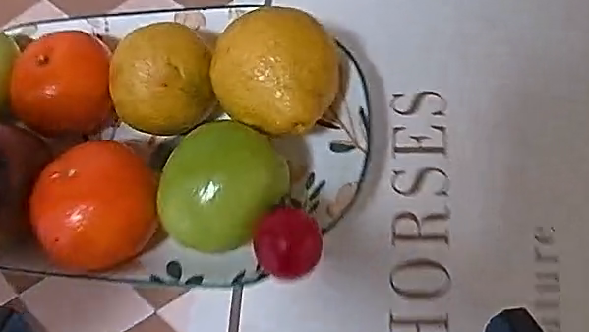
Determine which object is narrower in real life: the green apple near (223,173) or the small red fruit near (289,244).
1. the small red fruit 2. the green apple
1

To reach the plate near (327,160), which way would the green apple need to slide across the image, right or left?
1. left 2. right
2

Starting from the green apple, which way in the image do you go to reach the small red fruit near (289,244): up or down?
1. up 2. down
2

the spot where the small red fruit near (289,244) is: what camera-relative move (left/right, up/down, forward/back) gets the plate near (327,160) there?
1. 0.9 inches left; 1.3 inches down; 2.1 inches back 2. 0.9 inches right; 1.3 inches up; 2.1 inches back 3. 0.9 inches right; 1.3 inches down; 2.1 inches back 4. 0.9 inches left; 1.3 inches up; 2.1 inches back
1

